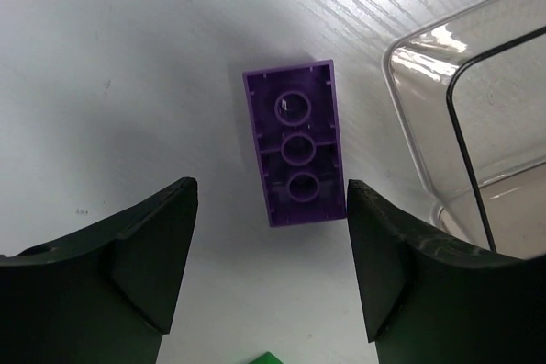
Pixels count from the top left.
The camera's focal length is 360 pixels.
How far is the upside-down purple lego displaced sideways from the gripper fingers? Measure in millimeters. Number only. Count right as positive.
10
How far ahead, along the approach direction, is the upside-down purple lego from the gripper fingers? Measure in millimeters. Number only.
8
